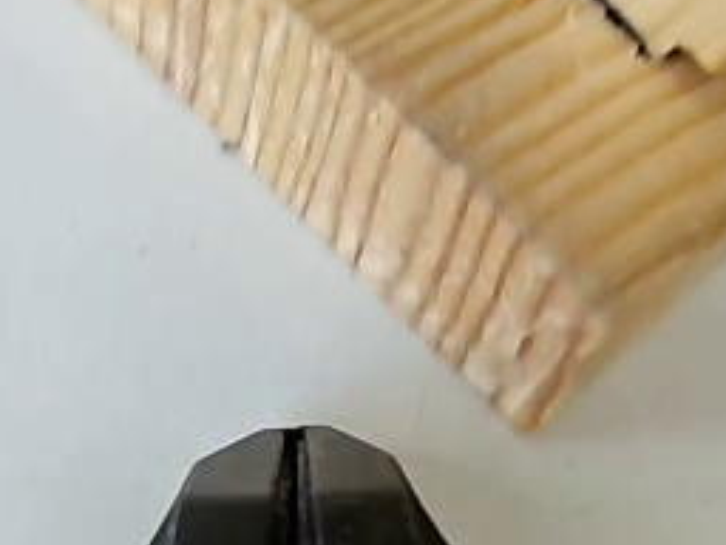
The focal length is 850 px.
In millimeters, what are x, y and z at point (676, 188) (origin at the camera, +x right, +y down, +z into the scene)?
(37, -9, 110)

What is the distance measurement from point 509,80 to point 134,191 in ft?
0.161

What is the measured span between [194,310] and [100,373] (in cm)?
1.4

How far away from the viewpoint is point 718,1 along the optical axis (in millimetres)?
114

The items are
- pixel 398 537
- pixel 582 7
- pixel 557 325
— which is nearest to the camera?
pixel 398 537

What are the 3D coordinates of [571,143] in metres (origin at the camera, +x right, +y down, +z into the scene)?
(0.024, -0.015, 0.108)

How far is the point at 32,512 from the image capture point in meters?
0.089

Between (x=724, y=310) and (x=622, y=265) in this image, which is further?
(x=724, y=310)

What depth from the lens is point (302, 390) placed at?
0.105 meters

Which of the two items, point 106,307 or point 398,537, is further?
point 106,307

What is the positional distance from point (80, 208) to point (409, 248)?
0.043m

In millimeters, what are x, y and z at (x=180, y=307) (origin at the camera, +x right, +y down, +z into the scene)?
(-23, 4, 107)

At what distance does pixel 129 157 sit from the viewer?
0.117 m

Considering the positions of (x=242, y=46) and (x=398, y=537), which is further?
(x=242, y=46)

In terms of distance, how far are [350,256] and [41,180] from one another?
0.137ft

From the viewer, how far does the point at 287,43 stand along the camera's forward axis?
108mm

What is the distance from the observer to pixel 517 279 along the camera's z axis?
100 mm

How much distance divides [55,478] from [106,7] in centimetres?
7.0

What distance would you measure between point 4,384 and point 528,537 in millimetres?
64

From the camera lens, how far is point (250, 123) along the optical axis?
4.64 inches

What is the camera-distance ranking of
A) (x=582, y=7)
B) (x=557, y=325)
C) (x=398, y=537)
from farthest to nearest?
1. (x=582, y=7)
2. (x=557, y=325)
3. (x=398, y=537)

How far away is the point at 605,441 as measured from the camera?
111 millimetres

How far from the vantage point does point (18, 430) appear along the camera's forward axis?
0.306 feet
